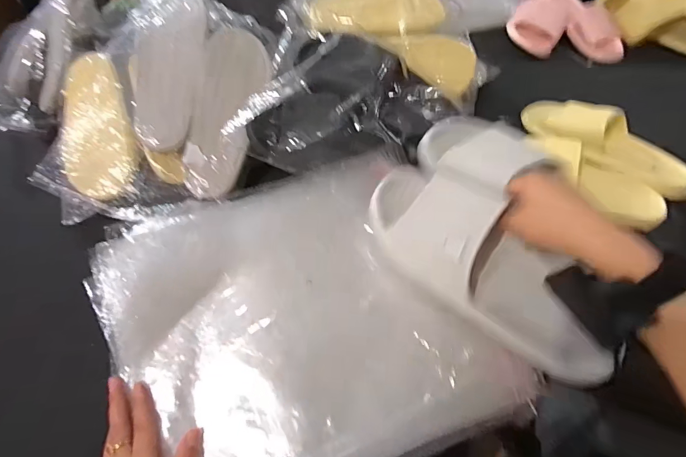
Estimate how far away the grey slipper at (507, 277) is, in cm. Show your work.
Edges: (372, 194), (615, 365)
Real size parallel to the image plane ≈ 29.3 cm
Size in pixels = √((615 − 372)² + (365 − 194)²) = 297 px
Focal length ≈ 360 px
Depth = focal length × real size / size in pixels = 360 × 29.3 / 297 = 35.5 cm
